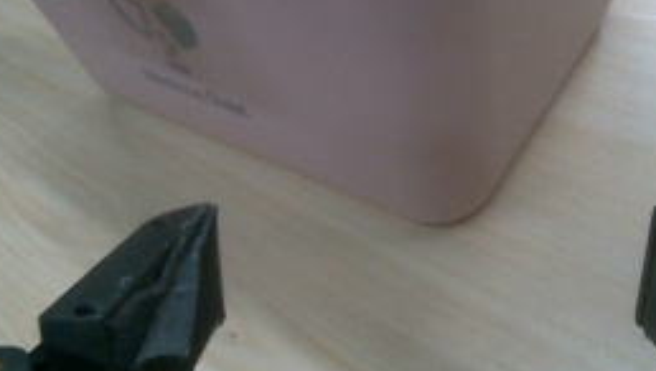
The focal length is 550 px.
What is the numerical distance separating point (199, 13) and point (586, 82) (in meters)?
0.145

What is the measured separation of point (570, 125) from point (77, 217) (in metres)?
0.195

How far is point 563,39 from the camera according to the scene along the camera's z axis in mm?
188

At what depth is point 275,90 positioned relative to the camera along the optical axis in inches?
6.86

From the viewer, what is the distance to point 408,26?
125 mm

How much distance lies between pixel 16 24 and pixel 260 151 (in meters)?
0.228

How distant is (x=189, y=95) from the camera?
8.56 inches

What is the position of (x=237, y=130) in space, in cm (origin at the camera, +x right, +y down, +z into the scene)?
(-3.4, -2.1, 21.5)

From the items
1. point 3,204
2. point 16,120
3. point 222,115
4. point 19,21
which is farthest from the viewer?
point 19,21

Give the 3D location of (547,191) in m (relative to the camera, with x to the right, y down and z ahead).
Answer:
(0.075, 0.002, 0.181)

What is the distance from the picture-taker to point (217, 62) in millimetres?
185

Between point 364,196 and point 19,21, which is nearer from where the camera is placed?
point 364,196

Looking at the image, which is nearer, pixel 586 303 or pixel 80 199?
pixel 586 303

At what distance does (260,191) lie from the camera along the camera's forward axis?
21.2 cm

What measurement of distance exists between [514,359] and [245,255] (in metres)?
0.096

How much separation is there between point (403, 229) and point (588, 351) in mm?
69

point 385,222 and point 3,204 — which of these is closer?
point 385,222

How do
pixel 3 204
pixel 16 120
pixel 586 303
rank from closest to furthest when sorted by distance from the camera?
pixel 586 303, pixel 3 204, pixel 16 120

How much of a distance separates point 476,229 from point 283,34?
8.7 cm

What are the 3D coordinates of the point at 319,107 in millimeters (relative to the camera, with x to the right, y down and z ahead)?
(-2, -23, 167)

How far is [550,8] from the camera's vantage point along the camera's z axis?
0.166 meters

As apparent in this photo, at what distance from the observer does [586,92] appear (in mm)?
205

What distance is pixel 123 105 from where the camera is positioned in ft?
0.892
